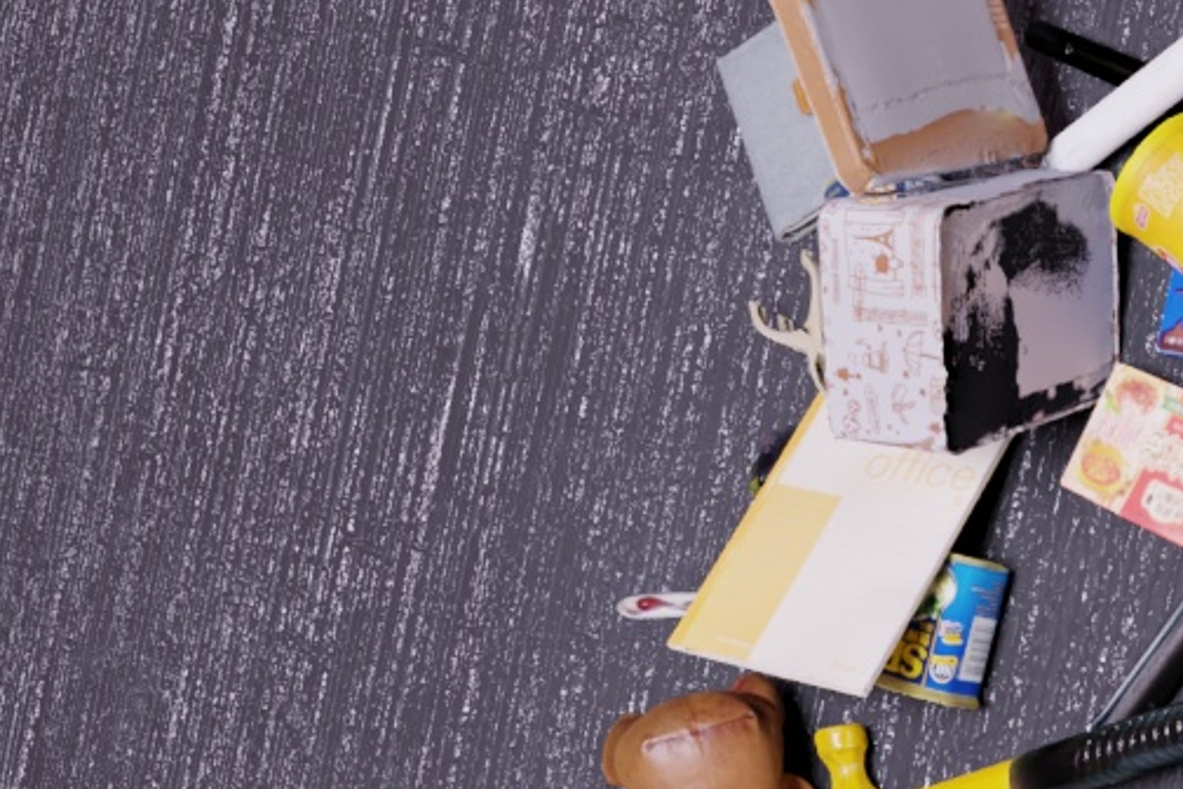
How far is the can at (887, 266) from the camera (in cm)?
124.2
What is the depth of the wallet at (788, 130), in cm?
132.1
